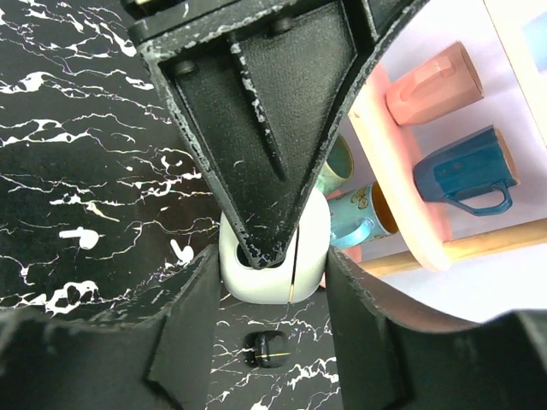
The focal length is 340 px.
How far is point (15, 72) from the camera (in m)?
0.325
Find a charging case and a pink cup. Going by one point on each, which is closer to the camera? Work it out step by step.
Charging case: pixel (265, 286), depth ≈ 13.3 cm
Pink cup: pixel (427, 81), depth ≈ 42.3 cm
Depths: 13.3 < 42.3
Closer: charging case
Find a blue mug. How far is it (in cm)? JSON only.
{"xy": [466, 171], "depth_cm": 41.8}
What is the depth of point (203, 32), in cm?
8.2
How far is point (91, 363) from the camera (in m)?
0.049
